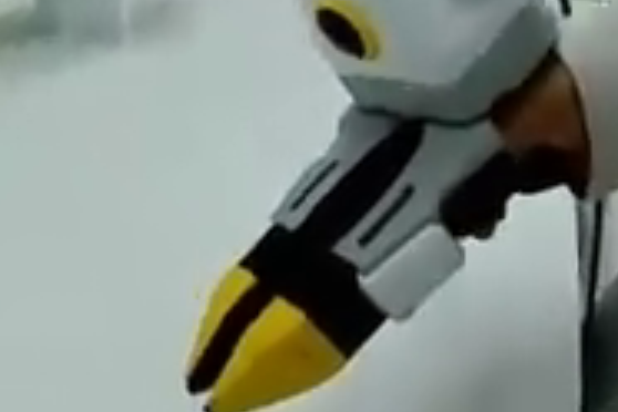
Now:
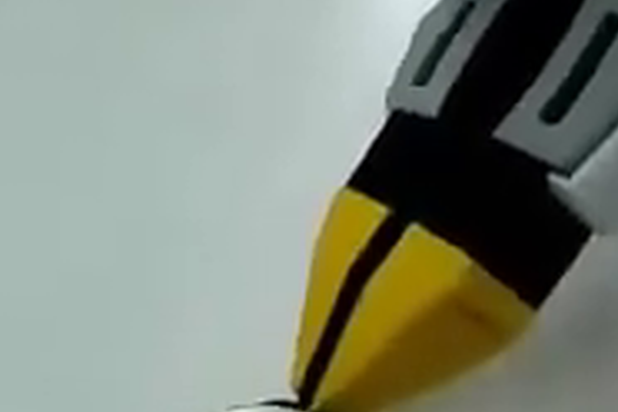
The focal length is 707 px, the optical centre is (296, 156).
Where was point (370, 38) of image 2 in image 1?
hidden
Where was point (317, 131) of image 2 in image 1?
hidden
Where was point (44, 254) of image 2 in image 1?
[87, 347]
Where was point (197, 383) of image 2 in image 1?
out of view
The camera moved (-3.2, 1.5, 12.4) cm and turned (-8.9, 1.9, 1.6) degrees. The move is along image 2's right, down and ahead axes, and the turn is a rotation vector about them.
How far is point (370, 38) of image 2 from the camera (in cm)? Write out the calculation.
Match in image 1: hidden, so can't triangulate
Estimated depth ≈ 34.8 cm
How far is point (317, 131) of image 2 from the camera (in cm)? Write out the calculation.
Match in image 1: hidden, so can't triangulate
Estimated depth ≈ 27.3 cm
